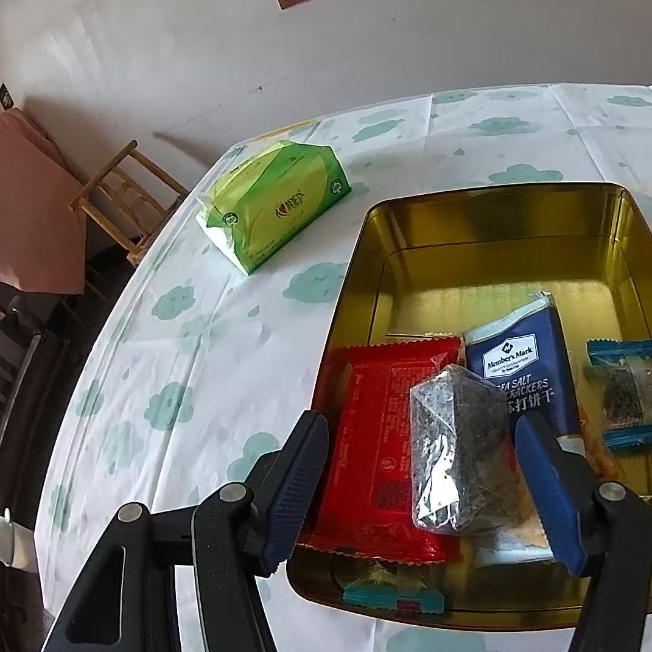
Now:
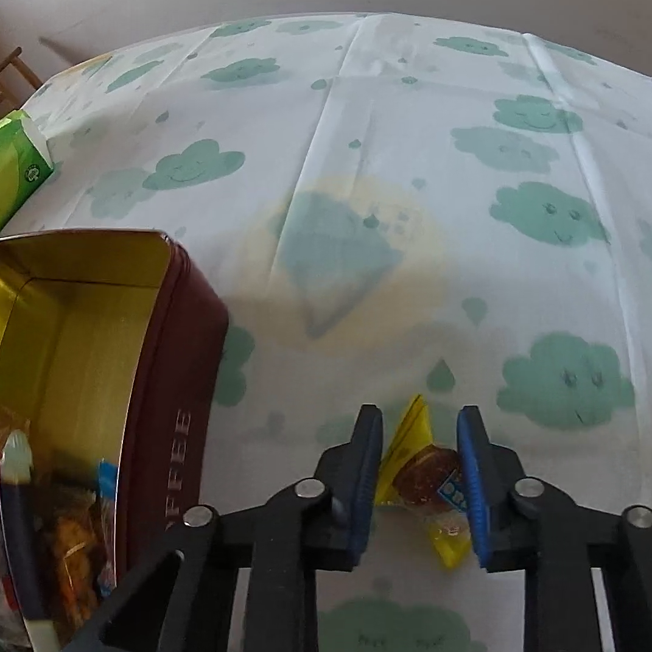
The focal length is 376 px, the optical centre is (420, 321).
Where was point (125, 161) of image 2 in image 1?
[449, 177]
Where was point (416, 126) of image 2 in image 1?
[643, 152]
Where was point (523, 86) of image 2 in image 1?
out of view
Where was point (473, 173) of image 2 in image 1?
out of view
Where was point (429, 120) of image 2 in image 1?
[647, 149]
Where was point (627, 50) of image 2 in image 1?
out of view
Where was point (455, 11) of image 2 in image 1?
[552, 74]
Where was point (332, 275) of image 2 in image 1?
out of view
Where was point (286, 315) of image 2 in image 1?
hidden
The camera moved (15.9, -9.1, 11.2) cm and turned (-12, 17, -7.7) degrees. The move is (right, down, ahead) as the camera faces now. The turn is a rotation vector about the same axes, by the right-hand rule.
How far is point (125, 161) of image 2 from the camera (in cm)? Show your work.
Same point in image 1: (449, 177)
Lens distortion: too large to triangulate
Estimated depth ≈ 18.1 cm
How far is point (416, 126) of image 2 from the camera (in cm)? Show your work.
Same point in image 1: (643, 152)
Lens distortion: too large to triangulate
Estimated depth ≈ 20.7 cm
